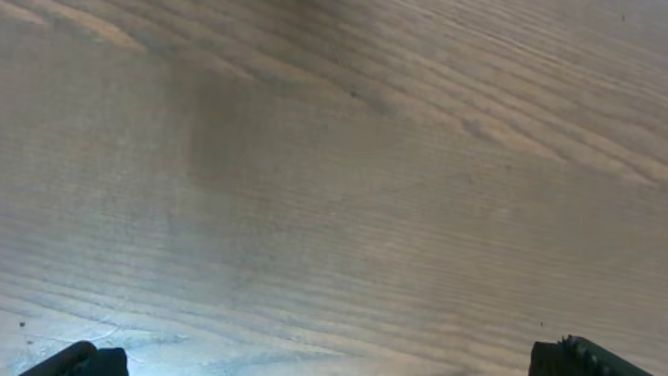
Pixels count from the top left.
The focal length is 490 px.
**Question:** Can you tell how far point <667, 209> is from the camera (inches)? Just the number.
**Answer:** 17.4

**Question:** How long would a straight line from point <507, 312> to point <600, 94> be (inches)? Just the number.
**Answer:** 8.4

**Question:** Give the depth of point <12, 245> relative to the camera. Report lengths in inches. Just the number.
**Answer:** 11.5

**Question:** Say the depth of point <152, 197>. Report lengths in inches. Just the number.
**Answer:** 12.5

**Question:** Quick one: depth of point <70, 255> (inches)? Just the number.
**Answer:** 11.8

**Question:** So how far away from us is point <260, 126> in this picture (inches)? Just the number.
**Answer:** 13.5

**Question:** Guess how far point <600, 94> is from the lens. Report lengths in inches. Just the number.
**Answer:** 17.0

